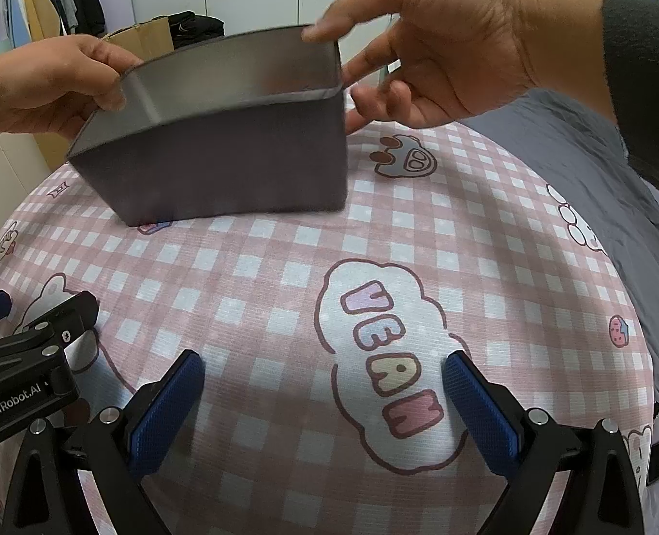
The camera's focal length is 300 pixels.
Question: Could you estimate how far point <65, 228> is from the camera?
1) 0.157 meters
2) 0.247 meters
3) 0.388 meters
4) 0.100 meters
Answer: 1

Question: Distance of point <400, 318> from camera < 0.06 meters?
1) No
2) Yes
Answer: 1

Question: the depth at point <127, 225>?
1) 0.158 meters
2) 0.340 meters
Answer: 1

